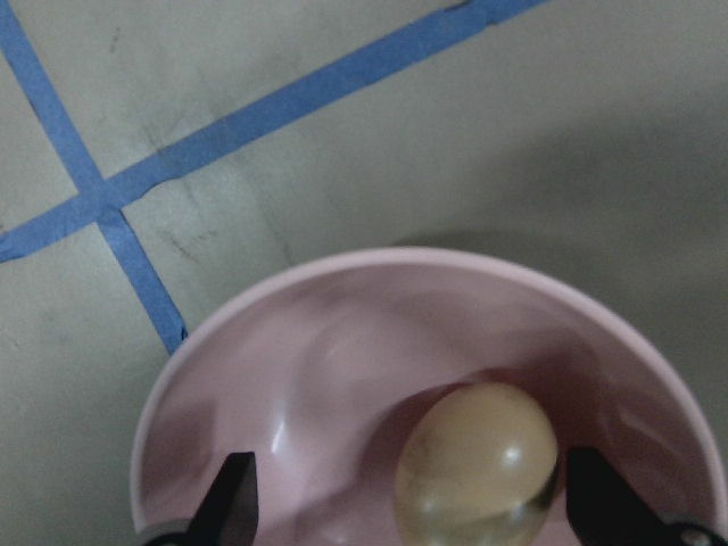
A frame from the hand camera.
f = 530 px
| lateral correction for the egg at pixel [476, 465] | right |
